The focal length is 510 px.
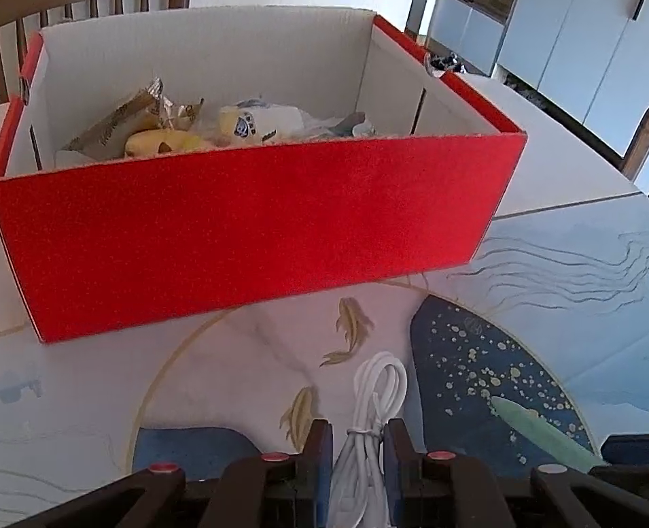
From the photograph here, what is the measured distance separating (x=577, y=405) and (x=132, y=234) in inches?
10.21

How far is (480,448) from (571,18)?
2.370m

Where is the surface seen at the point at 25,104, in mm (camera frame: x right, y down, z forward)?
(-170, -93, 243)

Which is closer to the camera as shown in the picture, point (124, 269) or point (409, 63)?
point (124, 269)

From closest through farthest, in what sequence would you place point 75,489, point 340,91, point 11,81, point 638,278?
point 75,489
point 638,278
point 340,91
point 11,81

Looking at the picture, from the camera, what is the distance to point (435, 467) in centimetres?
9.7

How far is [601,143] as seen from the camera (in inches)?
79.92

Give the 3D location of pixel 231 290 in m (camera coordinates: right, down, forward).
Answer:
(-0.050, 0.014, 0.271)

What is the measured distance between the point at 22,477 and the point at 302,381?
150mm

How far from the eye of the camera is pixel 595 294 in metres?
0.343

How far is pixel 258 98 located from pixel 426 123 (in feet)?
0.480

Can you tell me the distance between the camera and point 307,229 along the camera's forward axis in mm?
257

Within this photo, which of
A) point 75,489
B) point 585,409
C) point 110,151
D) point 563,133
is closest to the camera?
point 75,489

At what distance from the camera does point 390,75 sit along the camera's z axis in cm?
38.9

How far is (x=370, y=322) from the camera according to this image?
0.291 m

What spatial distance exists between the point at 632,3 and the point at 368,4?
52.46 inches

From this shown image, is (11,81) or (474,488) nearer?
(474,488)

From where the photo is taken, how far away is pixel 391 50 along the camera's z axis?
378 mm

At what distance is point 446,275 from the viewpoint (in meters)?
0.329

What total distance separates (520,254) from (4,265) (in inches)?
14.18

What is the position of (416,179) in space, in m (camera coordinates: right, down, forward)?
(0.047, -0.044, 0.259)

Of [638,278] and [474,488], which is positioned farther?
[638,278]

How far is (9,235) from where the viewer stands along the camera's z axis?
0.619 ft
